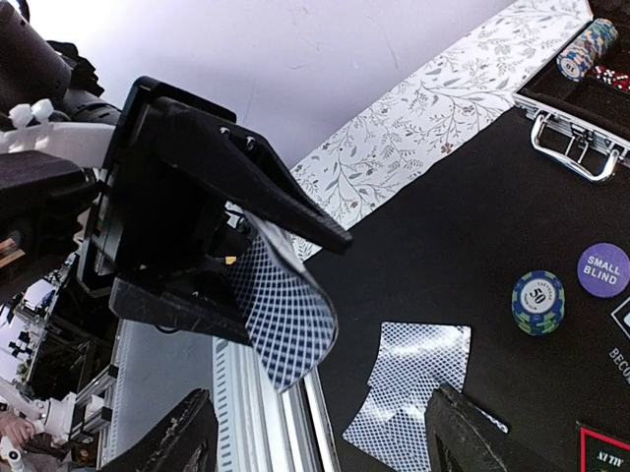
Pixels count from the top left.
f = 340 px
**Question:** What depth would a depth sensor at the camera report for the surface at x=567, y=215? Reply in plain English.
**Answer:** Somewhere near 23.8 centimeters.

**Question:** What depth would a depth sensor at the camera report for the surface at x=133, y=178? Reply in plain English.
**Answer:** Somewhere near 11.0 centimeters.

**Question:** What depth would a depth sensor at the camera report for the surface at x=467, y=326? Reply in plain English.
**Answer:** Somewhere near 25.3 centimeters.

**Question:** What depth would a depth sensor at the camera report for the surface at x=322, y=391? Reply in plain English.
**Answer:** Somewhere near 30.4 centimeters.

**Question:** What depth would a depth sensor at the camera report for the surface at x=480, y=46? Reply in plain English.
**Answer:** Somewhere near 46.1 centimeters.

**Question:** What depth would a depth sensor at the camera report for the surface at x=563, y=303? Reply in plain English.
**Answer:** Somewhere near 18.8 centimeters.

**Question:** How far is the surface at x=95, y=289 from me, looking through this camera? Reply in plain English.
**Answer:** Its depth is about 12.9 centimeters.

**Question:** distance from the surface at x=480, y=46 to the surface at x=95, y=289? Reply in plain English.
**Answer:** About 60.9 centimeters.

